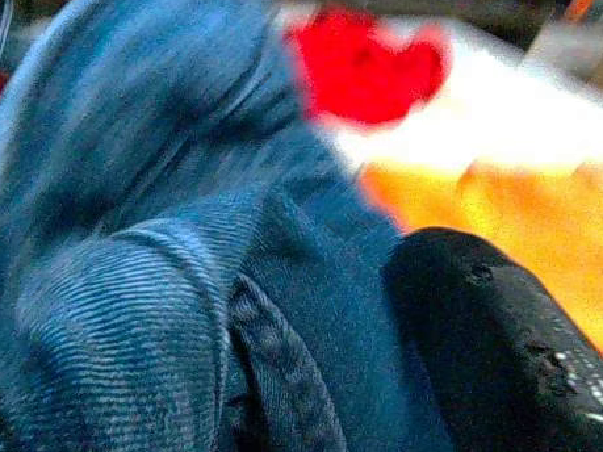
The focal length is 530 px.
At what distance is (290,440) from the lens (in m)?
0.085

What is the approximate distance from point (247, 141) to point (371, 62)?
0.540m

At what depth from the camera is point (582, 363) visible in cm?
6.4

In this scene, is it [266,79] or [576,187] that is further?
[576,187]

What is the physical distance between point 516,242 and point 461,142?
0.185 metres

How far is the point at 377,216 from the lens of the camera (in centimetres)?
12.8

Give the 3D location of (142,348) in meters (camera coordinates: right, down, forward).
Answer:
(-0.018, 0.014, 0.059)

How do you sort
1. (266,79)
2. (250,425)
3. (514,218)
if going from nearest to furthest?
1. (250,425)
2. (266,79)
3. (514,218)

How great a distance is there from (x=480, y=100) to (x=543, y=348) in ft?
2.084

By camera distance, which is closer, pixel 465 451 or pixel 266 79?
pixel 465 451

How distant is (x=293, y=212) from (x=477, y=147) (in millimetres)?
415

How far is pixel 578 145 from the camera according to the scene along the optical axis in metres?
0.619

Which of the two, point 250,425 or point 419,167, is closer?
point 250,425

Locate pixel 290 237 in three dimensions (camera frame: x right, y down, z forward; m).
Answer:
(-0.002, 0.002, 0.099)

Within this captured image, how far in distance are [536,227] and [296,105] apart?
24.0 centimetres

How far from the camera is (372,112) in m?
0.566

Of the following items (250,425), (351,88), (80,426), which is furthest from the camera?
(351,88)

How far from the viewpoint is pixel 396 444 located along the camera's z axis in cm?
9.0

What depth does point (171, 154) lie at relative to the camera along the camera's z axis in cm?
10.2

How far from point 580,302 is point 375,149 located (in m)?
0.223

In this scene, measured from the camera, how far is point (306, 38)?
629 mm

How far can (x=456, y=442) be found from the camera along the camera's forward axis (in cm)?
7.6

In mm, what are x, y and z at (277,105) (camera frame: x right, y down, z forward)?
(-6, -29, 124)
